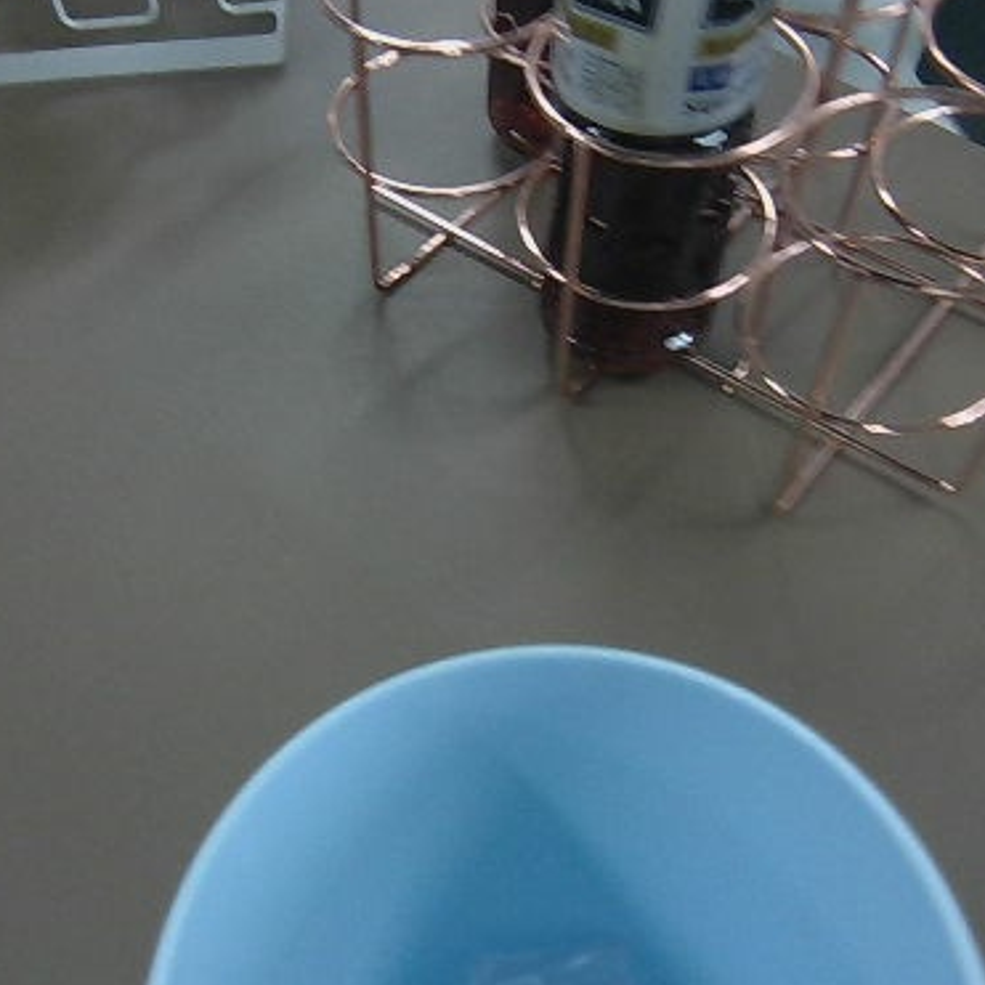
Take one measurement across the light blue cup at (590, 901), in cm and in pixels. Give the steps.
Physical span ≈ 8.2 cm
Endpoints: (176, 901), (951, 901)
Span in pixels = 951 - 176 = 775 px
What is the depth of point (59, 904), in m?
0.345
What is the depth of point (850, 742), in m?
0.367
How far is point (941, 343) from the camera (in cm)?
45.4
